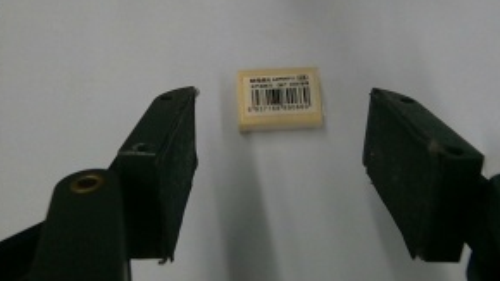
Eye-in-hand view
What's the actual width across the small cream eraser?
A: 3.1 cm
B: 0.6 cm
C: 1.0 cm
D: 1.8 cm

A

what depth is the small cream eraser at
A: 1.5 cm
B: 3.3 cm
C: 6.9 cm
D: 14.6 cm

D

